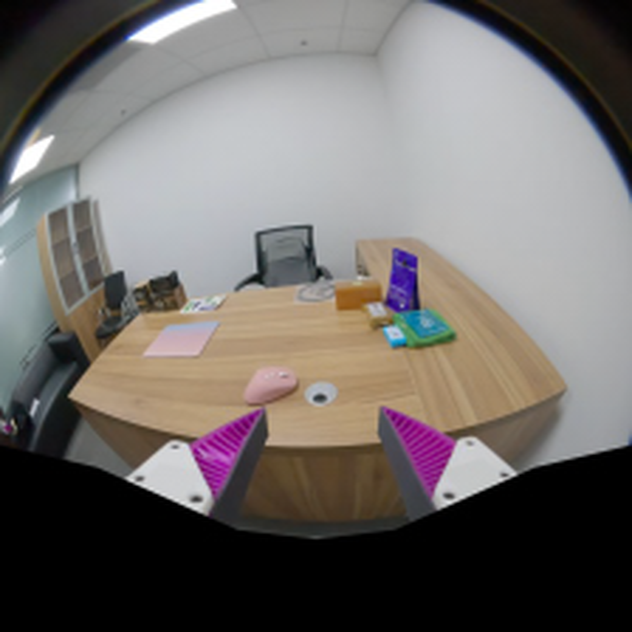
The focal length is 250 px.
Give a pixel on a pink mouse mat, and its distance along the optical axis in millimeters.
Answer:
(181, 339), 758 millimeters

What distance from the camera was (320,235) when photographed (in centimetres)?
201.2

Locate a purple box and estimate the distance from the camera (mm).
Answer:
(404,277), 703 mm

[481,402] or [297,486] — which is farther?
[297,486]

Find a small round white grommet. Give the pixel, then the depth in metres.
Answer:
[323, 396], 0.498 metres

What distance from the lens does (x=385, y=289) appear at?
916mm

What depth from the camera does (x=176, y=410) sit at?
479 mm

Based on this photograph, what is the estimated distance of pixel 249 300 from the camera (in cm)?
98.1

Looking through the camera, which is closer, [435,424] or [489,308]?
[435,424]

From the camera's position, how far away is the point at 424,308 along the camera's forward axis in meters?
0.761

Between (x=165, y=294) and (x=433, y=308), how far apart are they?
1099 millimetres

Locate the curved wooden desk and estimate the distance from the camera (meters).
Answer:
(424, 362), 0.544 meters

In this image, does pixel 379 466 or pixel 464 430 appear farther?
pixel 379 466

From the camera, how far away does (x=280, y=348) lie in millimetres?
668

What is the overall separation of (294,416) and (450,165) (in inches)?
49.23

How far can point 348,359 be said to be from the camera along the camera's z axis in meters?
0.593

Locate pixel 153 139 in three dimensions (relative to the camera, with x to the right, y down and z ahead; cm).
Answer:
(-155.7, -168.1, 145.4)

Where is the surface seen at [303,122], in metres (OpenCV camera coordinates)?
(-0.106, -1.553, 1.532)

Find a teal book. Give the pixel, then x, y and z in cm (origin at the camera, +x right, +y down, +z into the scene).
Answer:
[424,328], at (28.7, 3.5, 61.1)

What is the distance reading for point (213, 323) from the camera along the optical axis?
84.1cm

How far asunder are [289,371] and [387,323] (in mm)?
319

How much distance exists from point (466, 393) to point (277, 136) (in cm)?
208.0
